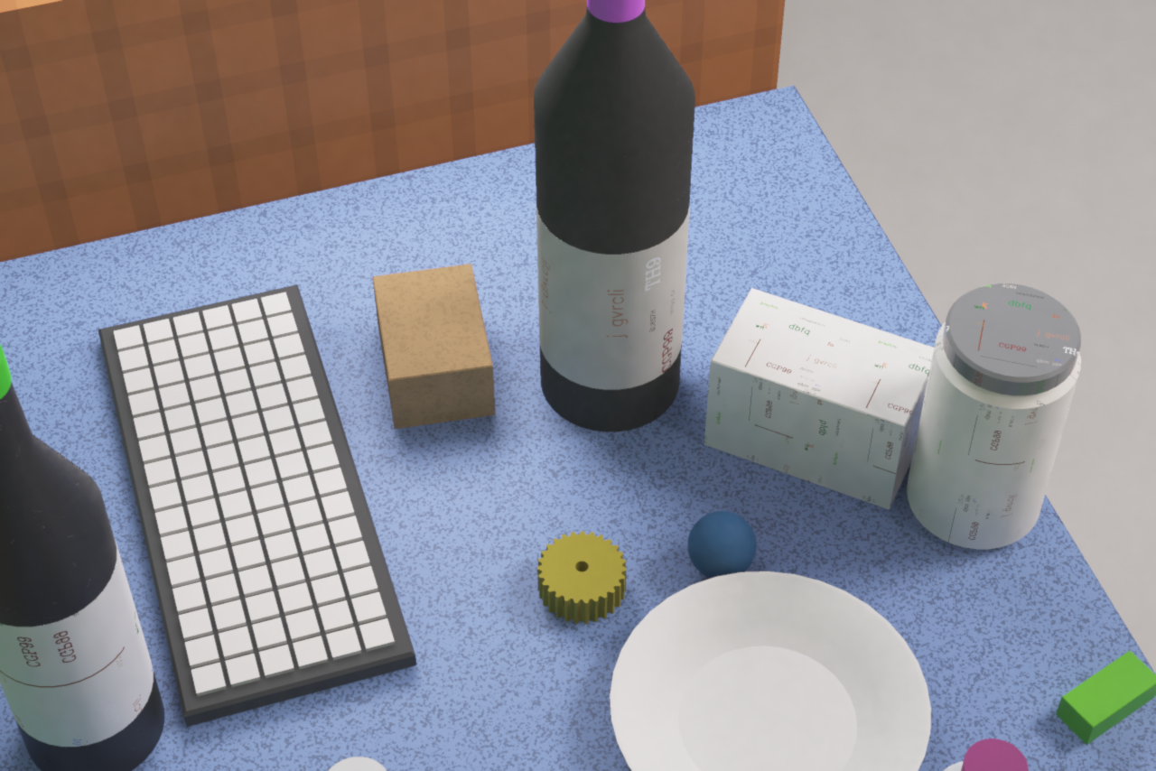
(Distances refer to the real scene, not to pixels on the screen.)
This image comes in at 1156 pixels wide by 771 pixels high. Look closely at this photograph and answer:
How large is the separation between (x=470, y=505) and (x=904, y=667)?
27.6 centimetres

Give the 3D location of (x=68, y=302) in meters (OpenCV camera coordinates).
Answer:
(-0.333, -0.054, 1.307)

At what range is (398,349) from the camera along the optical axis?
47.87 inches

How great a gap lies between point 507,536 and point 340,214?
29.8 centimetres

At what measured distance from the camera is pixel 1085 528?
217.2cm

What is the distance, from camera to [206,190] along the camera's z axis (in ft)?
4.632

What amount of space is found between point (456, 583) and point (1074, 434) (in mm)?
1269

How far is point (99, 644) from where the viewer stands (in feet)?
3.255

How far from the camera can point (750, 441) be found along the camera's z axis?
47.44 inches

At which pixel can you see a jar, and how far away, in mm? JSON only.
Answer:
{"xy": [993, 414], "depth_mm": 1078}

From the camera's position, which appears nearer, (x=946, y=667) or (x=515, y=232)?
(x=946, y=667)

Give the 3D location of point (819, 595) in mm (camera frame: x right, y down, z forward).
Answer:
(136, 118, 1128)

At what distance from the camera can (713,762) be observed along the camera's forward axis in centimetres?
107.7

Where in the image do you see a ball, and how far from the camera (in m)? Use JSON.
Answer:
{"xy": [722, 544], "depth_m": 1.132}

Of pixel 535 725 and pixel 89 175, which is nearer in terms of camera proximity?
pixel 535 725

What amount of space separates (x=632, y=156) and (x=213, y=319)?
345 mm

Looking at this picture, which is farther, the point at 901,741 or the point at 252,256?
the point at 252,256

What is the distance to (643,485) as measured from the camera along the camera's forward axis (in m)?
1.206

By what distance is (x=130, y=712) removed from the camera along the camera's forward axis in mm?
1047
